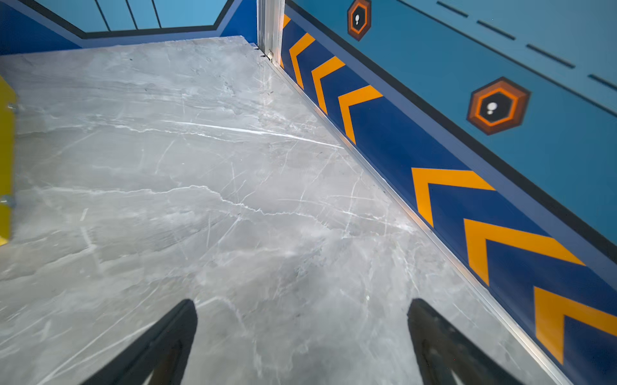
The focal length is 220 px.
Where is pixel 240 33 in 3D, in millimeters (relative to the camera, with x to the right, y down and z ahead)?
(-125, -294, 443)

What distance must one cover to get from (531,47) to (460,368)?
0.753ft

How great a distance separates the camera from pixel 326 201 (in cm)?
23.3

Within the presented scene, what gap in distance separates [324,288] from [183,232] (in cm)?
13.2

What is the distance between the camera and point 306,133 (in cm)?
29.6

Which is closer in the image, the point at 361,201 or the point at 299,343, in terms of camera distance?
the point at 299,343

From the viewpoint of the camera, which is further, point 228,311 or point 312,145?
point 312,145

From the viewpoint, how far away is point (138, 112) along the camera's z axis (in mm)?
270

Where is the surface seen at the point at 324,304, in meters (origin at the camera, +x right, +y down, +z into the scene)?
(0.019, 0.090, 0.176)

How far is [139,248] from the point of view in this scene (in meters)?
0.180

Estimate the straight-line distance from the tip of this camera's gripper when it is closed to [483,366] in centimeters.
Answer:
6.2

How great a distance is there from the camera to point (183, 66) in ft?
1.122

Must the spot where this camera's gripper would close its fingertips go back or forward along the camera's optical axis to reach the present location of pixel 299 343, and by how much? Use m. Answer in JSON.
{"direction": "forward", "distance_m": 0.064}

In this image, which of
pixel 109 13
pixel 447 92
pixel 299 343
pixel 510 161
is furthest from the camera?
pixel 109 13

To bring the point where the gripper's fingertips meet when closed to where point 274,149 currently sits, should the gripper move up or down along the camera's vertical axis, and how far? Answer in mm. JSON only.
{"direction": "up", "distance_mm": 94}

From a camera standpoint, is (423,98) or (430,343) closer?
(430,343)

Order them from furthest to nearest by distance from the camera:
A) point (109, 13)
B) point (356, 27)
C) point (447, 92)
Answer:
1. point (109, 13)
2. point (356, 27)
3. point (447, 92)

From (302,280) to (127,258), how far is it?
144 millimetres

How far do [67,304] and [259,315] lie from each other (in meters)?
0.135

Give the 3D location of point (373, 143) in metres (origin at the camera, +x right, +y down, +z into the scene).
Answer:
(0.112, -0.063, 0.335)

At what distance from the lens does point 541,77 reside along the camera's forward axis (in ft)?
0.560

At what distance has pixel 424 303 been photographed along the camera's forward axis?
3.35 inches

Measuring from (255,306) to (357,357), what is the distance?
0.273ft

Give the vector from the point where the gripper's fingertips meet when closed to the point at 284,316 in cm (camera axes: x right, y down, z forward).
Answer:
(-1.2, 4.3, 7.2)

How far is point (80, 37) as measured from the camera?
326 mm

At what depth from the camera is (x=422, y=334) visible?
0.084 metres

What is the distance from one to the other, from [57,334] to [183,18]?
439 mm
